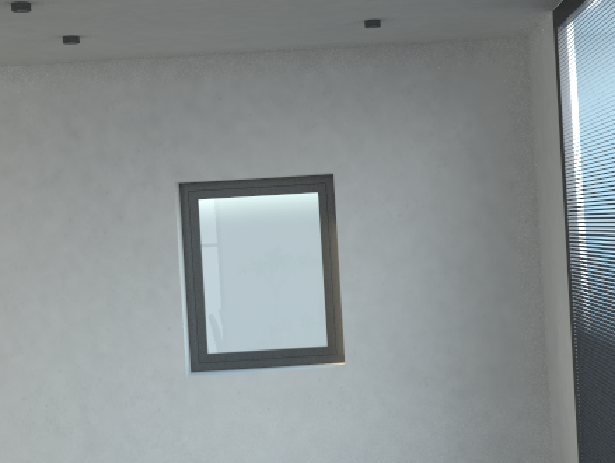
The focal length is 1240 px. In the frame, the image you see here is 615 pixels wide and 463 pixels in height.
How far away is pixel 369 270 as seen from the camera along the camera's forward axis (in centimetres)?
705

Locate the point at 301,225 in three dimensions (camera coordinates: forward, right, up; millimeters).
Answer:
(7277, -29, 36)

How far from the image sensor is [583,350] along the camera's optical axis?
583 cm

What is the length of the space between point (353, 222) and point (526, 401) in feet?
4.66

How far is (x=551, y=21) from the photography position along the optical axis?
20.2ft

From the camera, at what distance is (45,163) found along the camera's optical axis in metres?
7.11

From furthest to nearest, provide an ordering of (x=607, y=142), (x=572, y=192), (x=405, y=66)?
(x=405, y=66) > (x=572, y=192) > (x=607, y=142)

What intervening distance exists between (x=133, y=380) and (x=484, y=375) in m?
1.99

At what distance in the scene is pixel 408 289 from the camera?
277 inches

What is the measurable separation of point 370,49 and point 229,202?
1.21 m

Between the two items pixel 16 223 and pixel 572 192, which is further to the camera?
pixel 16 223

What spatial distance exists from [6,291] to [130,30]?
1866mm

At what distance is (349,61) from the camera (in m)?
7.05

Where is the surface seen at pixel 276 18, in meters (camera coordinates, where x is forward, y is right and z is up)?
(5.96, -0.14, 1.01)

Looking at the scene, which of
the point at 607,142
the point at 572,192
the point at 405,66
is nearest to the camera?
the point at 607,142

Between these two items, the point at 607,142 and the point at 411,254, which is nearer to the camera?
the point at 607,142

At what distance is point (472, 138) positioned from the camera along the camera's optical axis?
7.03 meters

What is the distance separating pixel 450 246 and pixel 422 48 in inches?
44.6

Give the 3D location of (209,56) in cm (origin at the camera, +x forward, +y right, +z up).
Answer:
(708, -55, 98)

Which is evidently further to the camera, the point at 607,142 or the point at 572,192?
the point at 572,192

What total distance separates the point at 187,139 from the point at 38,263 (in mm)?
1084

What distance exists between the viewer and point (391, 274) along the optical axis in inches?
277

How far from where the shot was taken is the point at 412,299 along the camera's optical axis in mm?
7042
